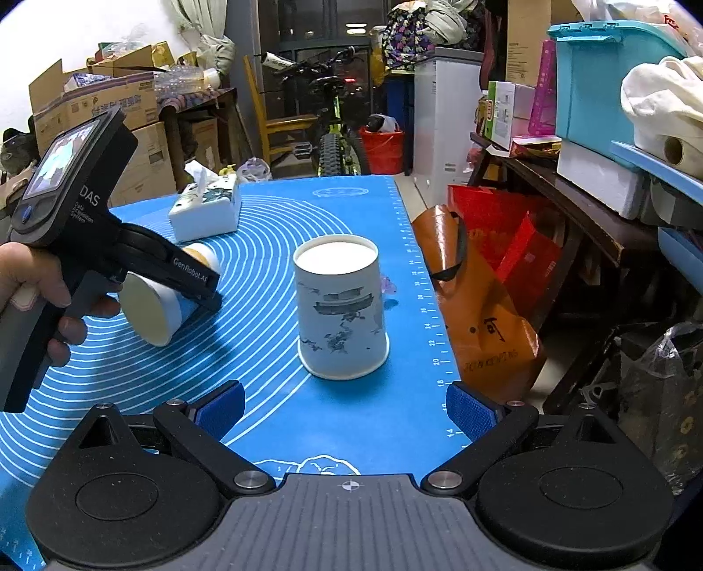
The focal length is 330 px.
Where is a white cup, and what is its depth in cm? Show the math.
Pixel: (342, 344)
Endpoints: (337, 235), (345, 379)
Size in the image = sqrt((345 - 337)**2 + (379 - 235)**2) = 144 px
Real size ~ 9.6 cm
Distance = focal length * real size / size in the image = 330 * 9.6 / 144 = 22.0 cm
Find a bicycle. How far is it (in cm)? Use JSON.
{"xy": [335, 149], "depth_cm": 78.7}
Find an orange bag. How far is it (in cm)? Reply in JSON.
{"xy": [499, 355], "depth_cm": 58.1}
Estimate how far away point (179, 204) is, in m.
0.39
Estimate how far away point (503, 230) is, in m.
0.96
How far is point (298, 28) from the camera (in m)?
2.19
